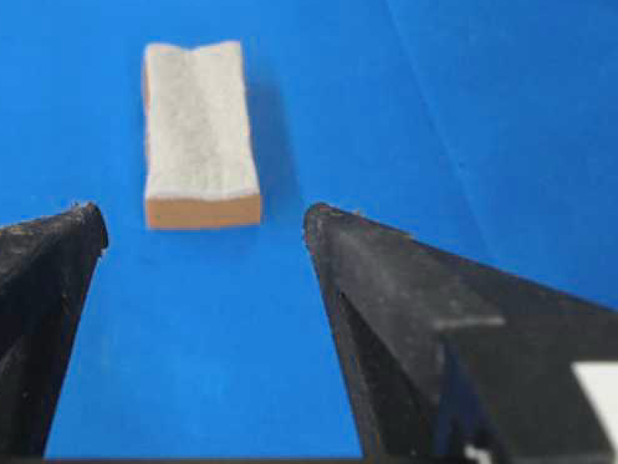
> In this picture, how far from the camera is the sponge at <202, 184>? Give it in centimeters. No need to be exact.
Around 39 cm.
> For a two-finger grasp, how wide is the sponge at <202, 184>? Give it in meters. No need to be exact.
0.05 m
